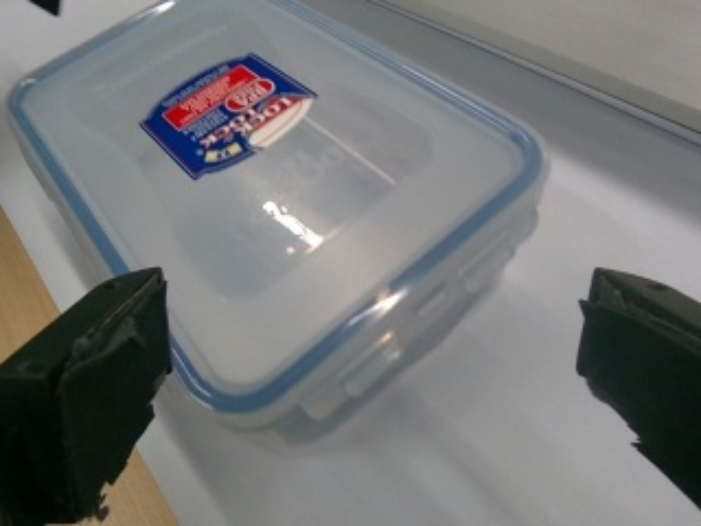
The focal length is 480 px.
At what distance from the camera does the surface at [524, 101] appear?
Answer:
248 mm
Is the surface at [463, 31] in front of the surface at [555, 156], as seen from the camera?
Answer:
no
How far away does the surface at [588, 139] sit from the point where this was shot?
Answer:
229 mm
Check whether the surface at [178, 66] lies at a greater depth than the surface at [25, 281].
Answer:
no
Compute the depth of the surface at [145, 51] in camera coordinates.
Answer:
198 mm
